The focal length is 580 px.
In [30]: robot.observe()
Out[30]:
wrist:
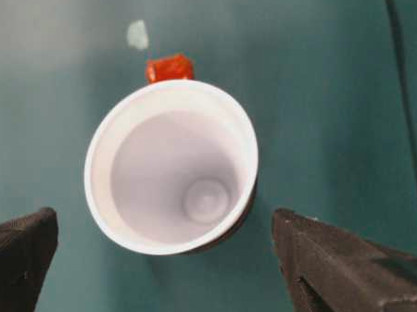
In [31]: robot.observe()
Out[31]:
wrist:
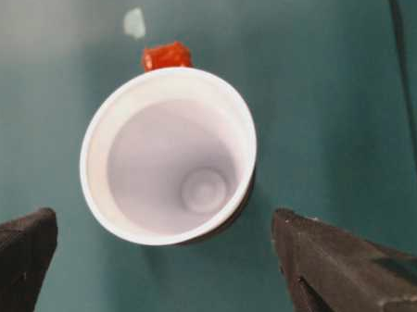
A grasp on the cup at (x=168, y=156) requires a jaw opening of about 7.4 cm.
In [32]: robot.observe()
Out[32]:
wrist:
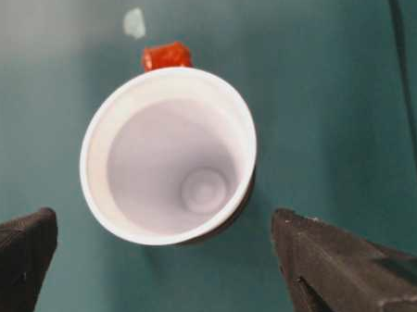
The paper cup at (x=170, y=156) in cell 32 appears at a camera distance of 29.9 cm.
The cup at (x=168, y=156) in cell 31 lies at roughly 29.9 cm from the camera.
